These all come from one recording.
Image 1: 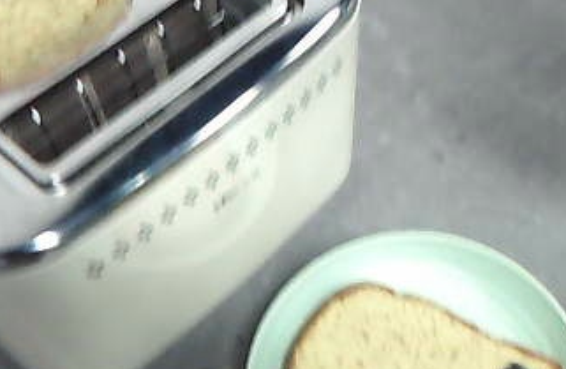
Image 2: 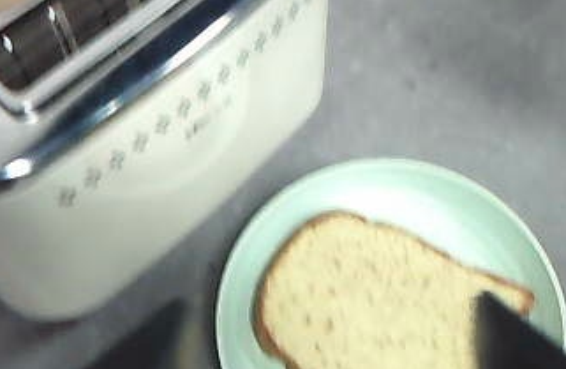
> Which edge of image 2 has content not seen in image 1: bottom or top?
bottom
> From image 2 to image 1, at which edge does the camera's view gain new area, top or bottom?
top
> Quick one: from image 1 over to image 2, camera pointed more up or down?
down
